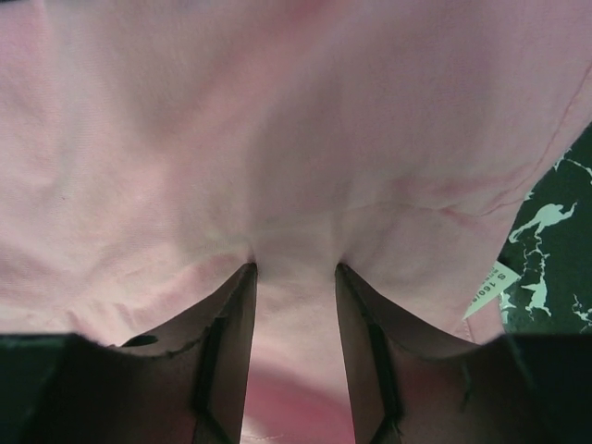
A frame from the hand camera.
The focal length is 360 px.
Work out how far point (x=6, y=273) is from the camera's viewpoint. Looks like 16.2 cm.
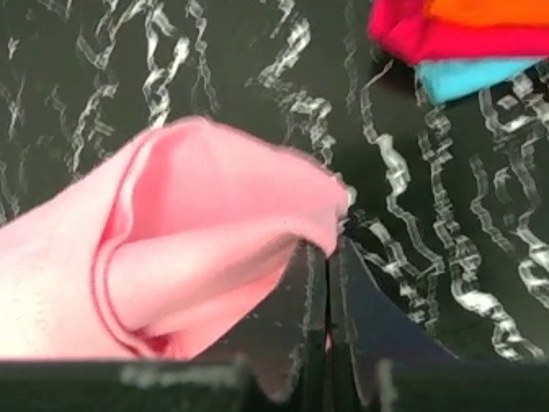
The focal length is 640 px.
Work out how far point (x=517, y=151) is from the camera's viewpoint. Looks like 50.9 cm.
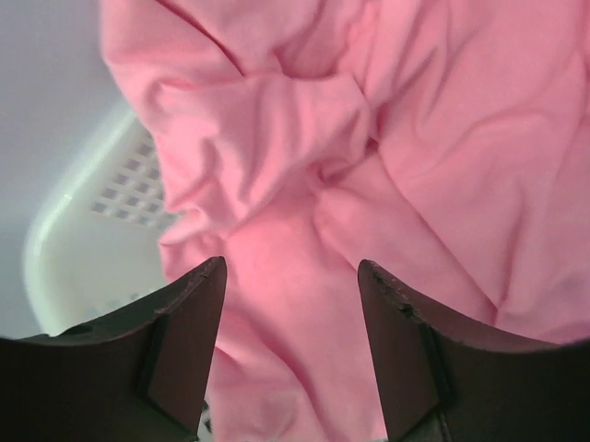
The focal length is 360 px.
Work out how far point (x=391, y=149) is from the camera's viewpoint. Looks like 19.4 cm.
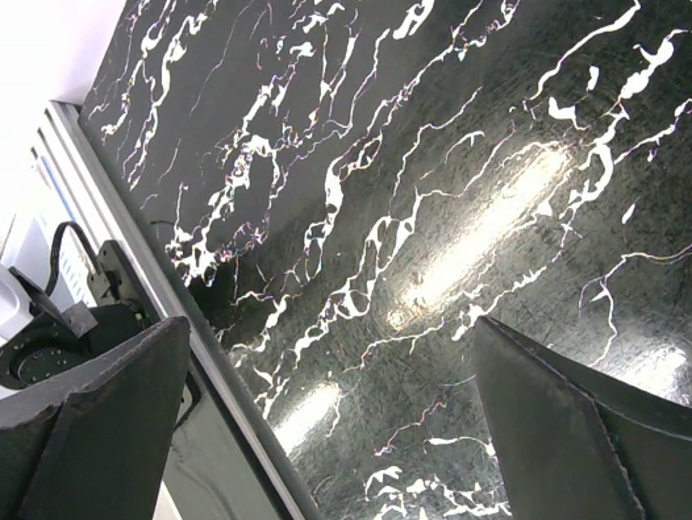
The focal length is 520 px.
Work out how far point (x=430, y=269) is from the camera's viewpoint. Looks like 31.3 cm.
